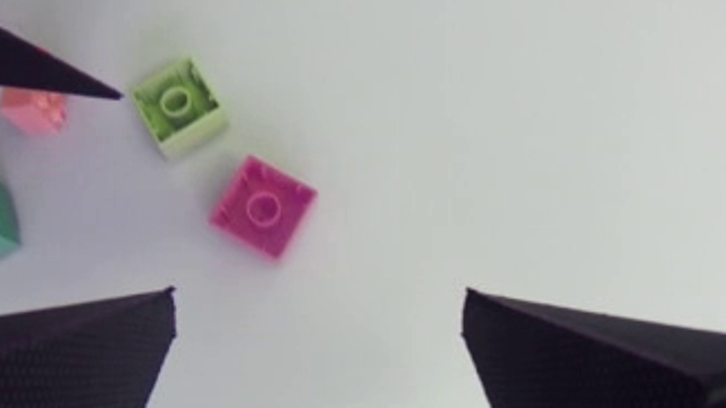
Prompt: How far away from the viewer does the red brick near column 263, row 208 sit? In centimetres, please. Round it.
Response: Roughly 19 centimetres from the viewpoint.

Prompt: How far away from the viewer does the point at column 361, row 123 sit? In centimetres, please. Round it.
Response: It's 23 centimetres away.

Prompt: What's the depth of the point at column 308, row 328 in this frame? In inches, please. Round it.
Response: The camera is 8 inches from the point at column 308, row 328.

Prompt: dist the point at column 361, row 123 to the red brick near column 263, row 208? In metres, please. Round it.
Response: The distance is about 0.06 metres.

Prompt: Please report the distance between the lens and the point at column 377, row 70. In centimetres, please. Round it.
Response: Depth: 23 centimetres.

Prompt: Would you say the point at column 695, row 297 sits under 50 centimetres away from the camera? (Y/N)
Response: Y

